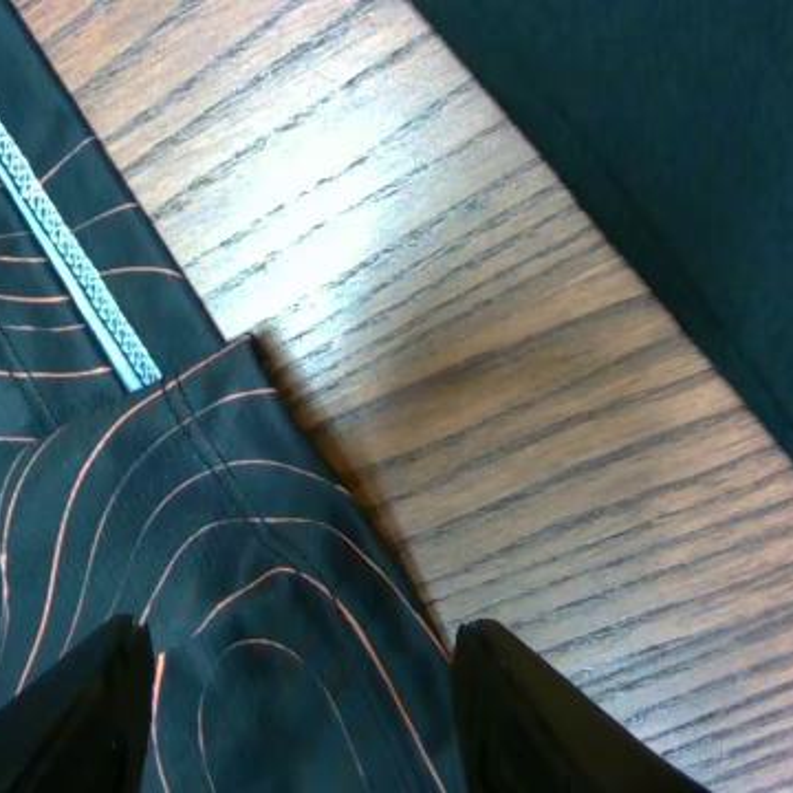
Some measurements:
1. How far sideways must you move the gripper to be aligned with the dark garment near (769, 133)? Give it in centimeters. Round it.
right: 8
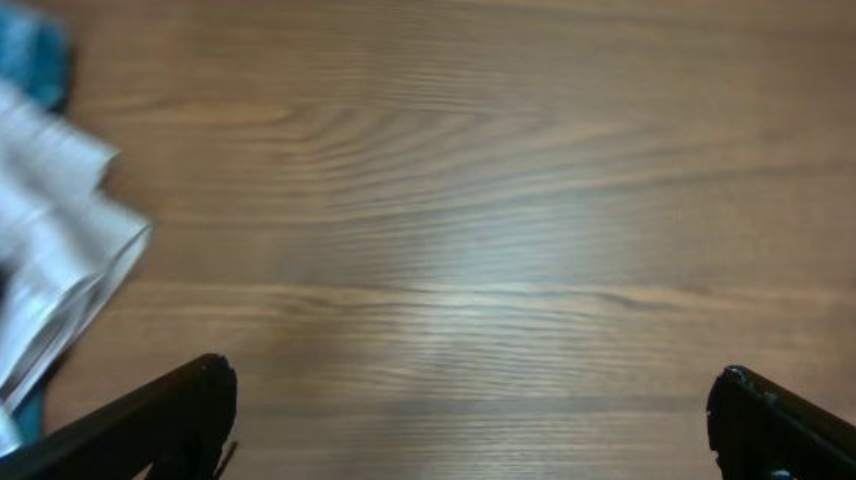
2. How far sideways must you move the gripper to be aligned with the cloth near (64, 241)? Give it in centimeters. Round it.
left: 20
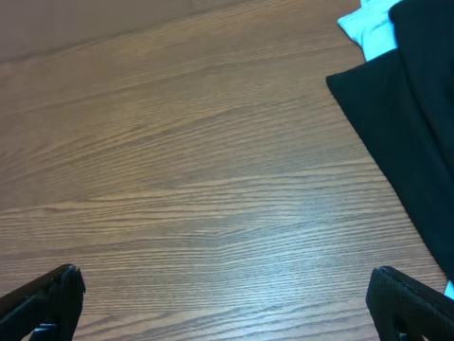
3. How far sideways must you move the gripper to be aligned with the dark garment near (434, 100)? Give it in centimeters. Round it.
right: 26
